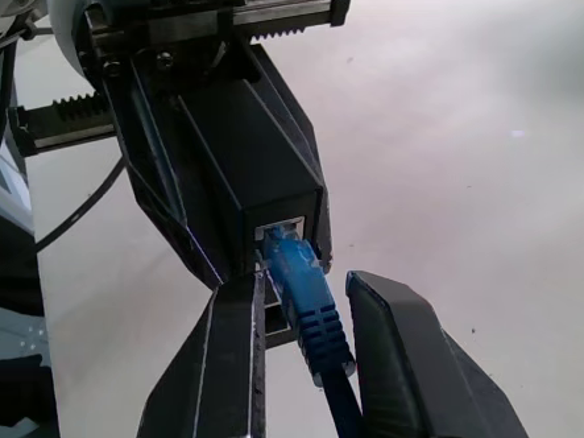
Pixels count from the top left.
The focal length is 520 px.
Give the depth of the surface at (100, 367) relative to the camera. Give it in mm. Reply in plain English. The depth is 256 millimetres.
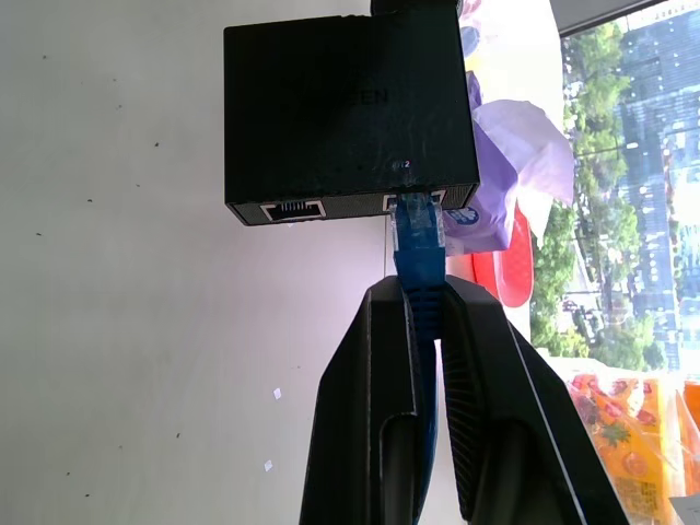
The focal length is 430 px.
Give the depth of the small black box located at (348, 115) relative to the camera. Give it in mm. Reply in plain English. The depth is 93 millimetres.
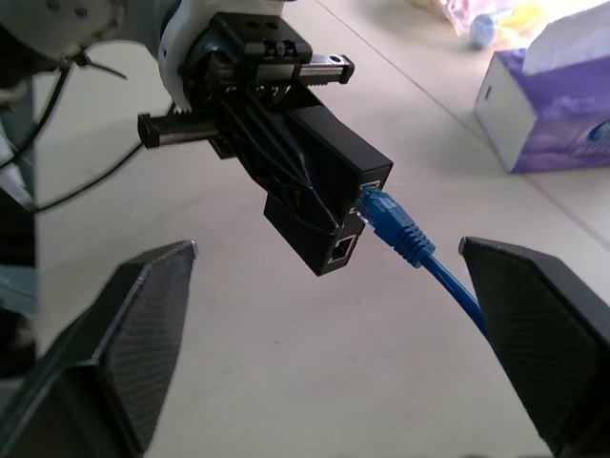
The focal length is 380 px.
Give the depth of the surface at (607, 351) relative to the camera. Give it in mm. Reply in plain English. The depth is 57 millimetres.
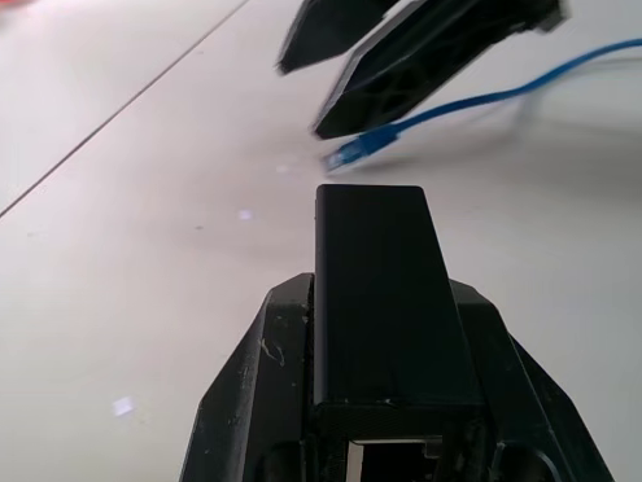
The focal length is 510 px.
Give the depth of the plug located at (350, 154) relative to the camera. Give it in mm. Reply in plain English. The depth is 240 millimetres.
